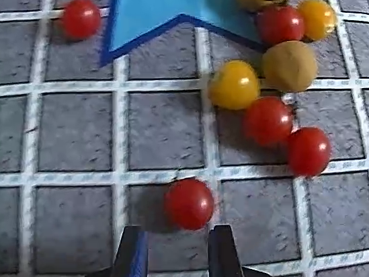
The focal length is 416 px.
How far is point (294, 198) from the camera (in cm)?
17.8
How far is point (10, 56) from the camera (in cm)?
19.2
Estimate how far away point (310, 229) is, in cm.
17.4
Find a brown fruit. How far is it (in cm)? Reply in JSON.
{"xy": [288, 66], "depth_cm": 18.1}
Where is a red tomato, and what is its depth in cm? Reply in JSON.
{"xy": [189, 204], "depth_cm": 16.0}
